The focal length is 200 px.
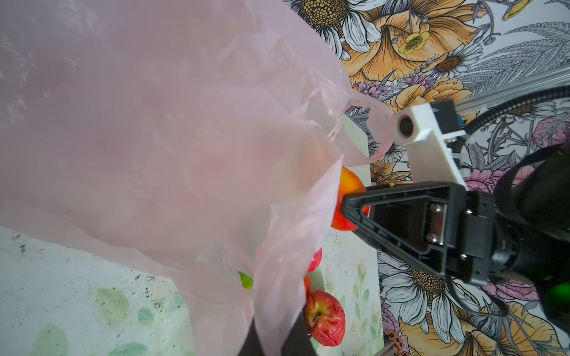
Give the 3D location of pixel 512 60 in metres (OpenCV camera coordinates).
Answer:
(0.636, -0.279, 0.541)

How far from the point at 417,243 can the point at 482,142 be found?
74.7 cm

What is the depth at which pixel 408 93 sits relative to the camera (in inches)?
26.61

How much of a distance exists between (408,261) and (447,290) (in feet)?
2.273

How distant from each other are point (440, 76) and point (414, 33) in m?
0.198

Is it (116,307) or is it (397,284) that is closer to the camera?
(116,307)

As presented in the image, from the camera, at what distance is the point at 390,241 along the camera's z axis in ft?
0.499

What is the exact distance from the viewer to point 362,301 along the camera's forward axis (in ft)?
1.943

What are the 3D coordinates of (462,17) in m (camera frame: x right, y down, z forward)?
(0.418, -0.323, 0.450)

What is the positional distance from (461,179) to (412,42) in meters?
0.493

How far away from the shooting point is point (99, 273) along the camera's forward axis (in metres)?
0.216

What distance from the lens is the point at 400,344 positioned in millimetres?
669

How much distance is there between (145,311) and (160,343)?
4.2 cm

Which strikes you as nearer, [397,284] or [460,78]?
[460,78]

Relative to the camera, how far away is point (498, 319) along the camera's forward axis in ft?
1.766

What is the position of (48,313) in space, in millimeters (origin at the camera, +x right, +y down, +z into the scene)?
(-215, 125, 188)

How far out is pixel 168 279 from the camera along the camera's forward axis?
0.259 metres

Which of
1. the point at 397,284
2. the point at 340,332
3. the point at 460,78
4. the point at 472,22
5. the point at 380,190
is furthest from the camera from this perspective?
the point at 397,284

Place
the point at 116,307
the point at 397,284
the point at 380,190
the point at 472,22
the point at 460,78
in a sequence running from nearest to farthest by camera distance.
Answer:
the point at 380,190 → the point at 116,307 → the point at 472,22 → the point at 460,78 → the point at 397,284

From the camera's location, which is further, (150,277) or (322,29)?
(322,29)

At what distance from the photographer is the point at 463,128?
204mm

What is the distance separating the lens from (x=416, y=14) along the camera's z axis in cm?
44.8

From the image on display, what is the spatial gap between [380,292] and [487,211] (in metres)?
0.754
